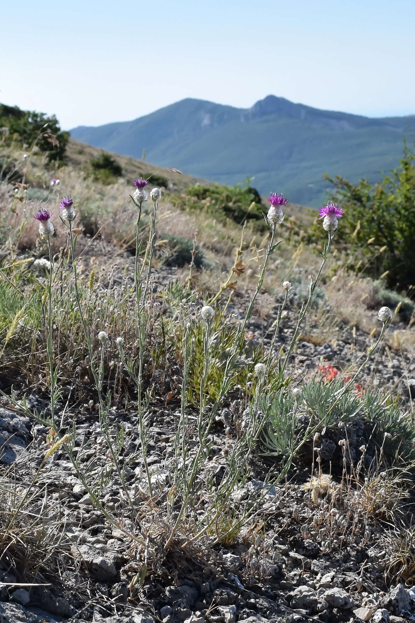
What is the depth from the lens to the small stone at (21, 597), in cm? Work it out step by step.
Opposite edges: (10, 597), (30, 597)
Actual size across the line of sight ≈ 2.1 cm
Apparent size = 30 - 10 = 20 px
Focal length ≈ 1400 px
Distance from the camera = focal length * actual size / apparent size = 1400 * 2.1 / 20 = 147.0 cm
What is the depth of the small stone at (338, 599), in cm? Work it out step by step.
Opposite edges: (323, 598), (352, 598)
Actual size across the line of sight ≈ 3.3 cm
Apparent size = 352 - 323 = 29 px
Distance from the camera = focal length * actual size / apparent size = 1400 * 3.3 / 29 = 159.3 cm
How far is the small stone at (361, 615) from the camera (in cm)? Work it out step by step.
Opposite edges: (352, 612), (373, 612)
Actual size across the line of sight ≈ 2.3 cm
Apparent size = 373 - 352 = 21 px
Distance from the camera = focal length * actual size / apparent size = 1400 * 2.3 / 21 = 153.3 cm
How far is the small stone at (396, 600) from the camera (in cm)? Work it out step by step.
Opposite edges: (399, 583), (399, 614)
Actual size across the line of sight ≈ 3.5 cm
Apparent size = 614 - 583 = 31 px
Distance from the camera = focal length * actual size / apparent size = 1400 * 3.5 / 31 = 158.1 cm
